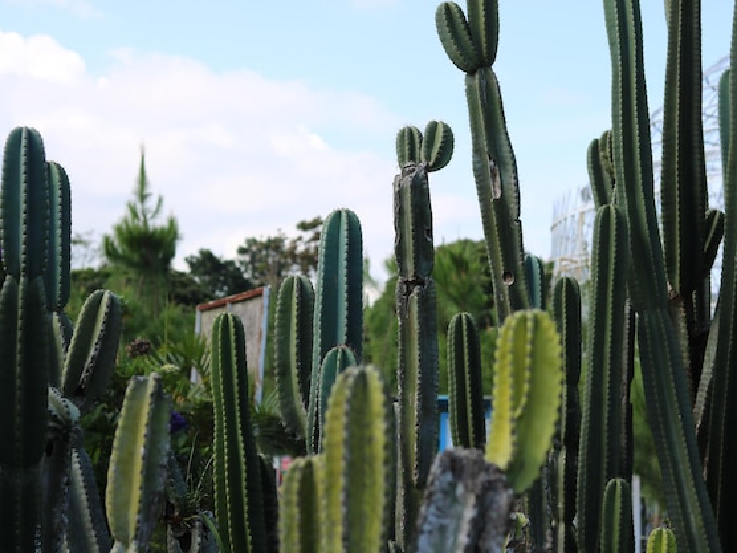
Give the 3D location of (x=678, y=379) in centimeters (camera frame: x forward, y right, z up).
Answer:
(234, 73, -24)

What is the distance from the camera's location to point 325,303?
2.13m

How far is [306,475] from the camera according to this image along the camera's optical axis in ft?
4.07

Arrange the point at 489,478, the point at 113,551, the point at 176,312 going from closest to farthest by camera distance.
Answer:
the point at 489,478 → the point at 113,551 → the point at 176,312

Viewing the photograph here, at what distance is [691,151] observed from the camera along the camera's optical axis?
2667mm

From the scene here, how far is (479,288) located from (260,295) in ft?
17.1

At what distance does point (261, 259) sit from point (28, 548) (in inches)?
1201

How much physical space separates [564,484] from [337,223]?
98 centimetres

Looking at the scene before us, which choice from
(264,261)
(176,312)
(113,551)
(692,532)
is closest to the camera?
(113,551)

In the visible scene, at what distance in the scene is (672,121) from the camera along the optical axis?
272 centimetres

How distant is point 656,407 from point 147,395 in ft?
4.45

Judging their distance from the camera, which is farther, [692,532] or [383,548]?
[692,532]

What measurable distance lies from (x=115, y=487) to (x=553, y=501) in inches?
60.3

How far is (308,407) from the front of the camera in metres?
2.19

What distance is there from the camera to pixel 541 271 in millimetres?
2895

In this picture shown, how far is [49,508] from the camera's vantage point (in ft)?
5.98

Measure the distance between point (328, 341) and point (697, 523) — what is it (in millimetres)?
941

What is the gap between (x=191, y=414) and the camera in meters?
5.02

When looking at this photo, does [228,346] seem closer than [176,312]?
Yes

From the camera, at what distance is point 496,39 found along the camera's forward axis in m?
2.59

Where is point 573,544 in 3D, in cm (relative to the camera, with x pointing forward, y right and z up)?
(261, 54, -70)

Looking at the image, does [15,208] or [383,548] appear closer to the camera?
[383,548]

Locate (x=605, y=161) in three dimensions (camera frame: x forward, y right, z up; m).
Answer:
(3.10, 0.74, 0.36)
